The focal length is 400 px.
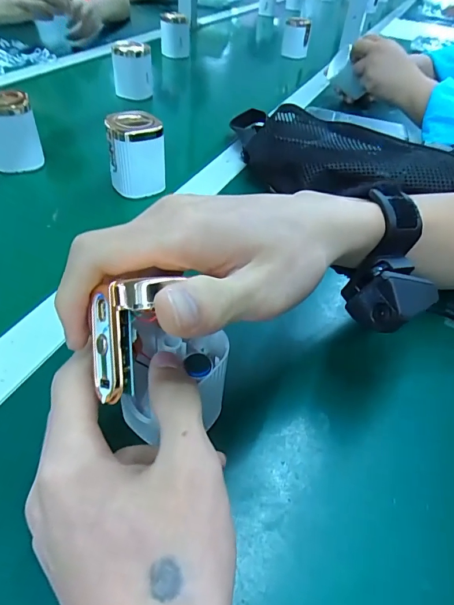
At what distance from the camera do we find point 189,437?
0.160 meters

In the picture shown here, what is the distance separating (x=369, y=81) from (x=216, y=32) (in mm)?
917

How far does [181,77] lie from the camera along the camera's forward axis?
35.07 inches

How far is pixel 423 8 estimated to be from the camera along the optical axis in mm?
1572

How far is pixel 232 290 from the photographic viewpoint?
0.156m

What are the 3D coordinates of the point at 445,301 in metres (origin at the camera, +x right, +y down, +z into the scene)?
(0.191, -0.001, 0.349)

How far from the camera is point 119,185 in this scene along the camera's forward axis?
0.433 meters

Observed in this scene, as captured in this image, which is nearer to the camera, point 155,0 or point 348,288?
point 348,288

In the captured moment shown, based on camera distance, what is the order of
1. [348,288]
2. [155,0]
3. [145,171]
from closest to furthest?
[348,288], [145,171], [155,0]

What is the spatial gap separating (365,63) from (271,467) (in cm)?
62.4

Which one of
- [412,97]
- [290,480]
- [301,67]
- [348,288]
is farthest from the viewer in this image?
[301,67]

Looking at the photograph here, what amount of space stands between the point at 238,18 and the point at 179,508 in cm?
157.3

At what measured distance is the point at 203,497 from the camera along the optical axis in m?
0.149

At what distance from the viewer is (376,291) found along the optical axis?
227 mm

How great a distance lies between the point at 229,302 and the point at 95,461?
0.079 meters

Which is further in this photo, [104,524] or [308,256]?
[308,256]

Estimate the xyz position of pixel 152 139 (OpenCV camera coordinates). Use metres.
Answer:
(-0.075, -0.165, 0.405)

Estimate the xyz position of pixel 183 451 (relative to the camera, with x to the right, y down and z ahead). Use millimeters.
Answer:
(-17, 59, 156)

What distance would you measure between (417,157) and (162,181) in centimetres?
26.6

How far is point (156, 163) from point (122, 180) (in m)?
0.040

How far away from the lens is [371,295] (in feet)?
0.752

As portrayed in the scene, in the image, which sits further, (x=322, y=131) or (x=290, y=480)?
(x=322, y=131)

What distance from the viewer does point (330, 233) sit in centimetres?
20.4
